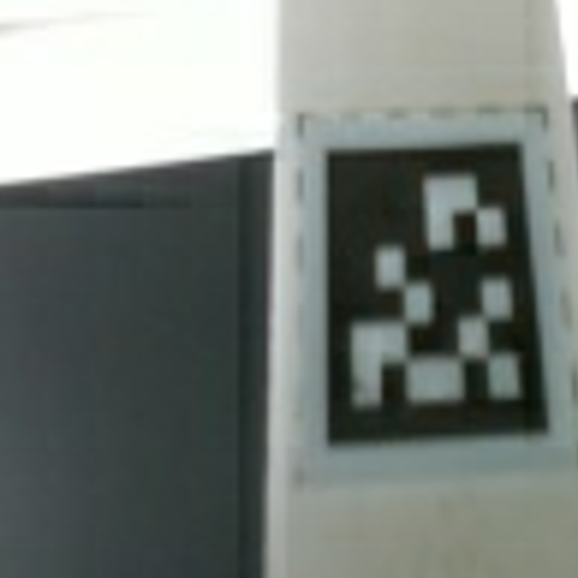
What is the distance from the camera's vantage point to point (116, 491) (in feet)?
0.941

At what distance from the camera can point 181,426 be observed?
0.273 meters

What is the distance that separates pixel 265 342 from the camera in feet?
0.849

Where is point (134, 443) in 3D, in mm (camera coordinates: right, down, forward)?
(-44, 25, 277)

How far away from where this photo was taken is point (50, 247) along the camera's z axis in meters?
0.245

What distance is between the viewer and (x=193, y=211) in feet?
0.781

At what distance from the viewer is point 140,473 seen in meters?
0.283

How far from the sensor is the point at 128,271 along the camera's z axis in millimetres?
247

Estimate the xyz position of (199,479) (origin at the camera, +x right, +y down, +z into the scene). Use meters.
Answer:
(-0.026, 0.032, 0.283)

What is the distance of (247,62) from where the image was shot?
0.580 ft

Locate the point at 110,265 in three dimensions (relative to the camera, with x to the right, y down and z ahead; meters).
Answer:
(-0.045, -0.003, 0.247)

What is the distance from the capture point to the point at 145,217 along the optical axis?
240 mm
